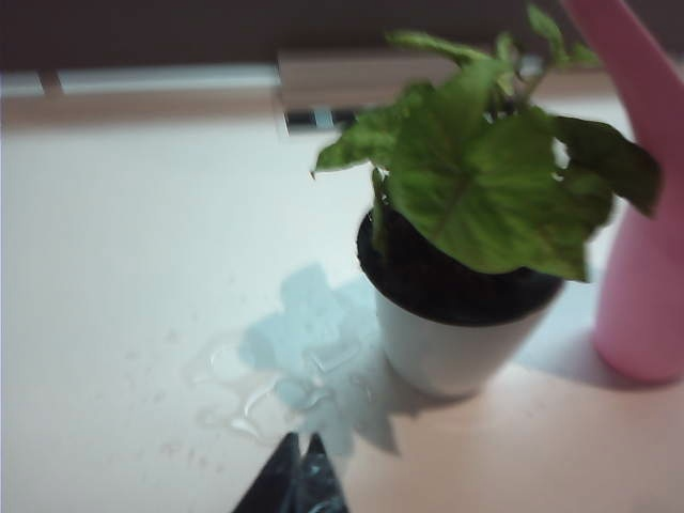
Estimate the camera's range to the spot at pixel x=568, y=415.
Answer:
roughly 38.1 cm
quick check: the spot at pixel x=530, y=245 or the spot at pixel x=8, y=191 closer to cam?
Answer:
the spot at pixel x=530, y=245
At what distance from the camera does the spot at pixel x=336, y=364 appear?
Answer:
roughly 40.2 cm
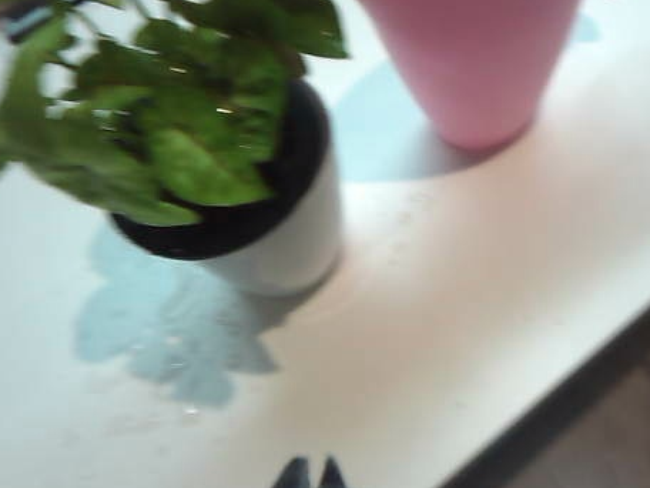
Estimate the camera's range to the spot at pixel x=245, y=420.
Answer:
roughly 43.4 cm
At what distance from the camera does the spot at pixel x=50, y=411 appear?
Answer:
roughly 46.9 cm
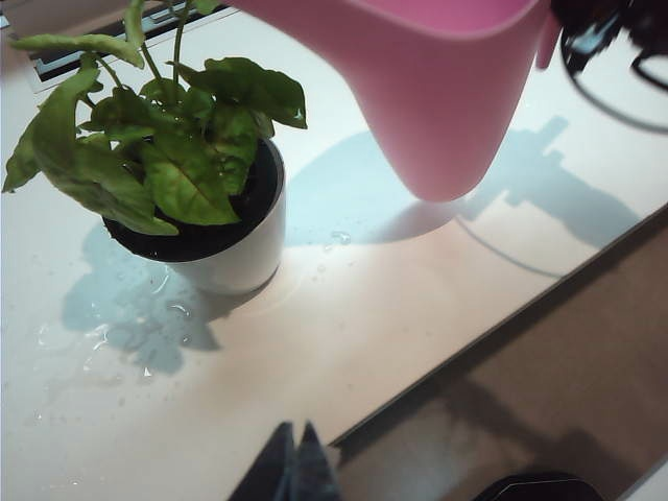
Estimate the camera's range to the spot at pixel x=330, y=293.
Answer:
roughly 45.7 cm
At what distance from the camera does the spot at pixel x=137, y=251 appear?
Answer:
roughly 33.6 cm
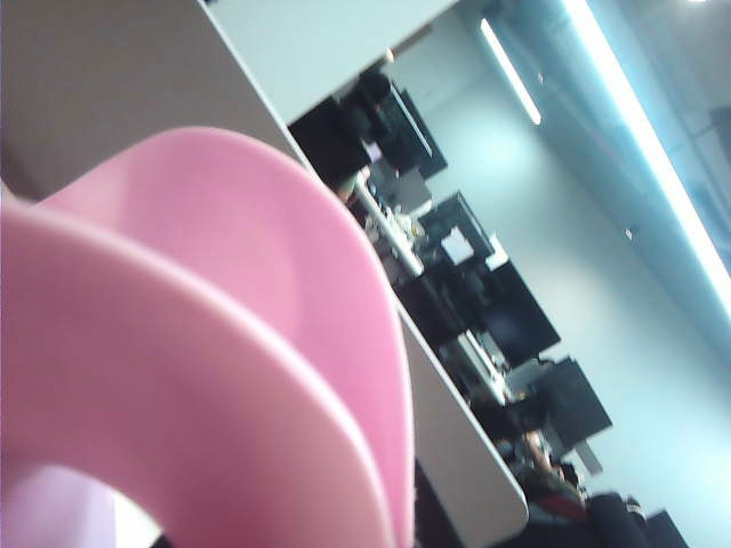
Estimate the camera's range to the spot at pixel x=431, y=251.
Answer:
roughly 362.4 cm
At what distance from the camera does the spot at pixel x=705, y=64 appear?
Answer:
roughly 305.2 cm
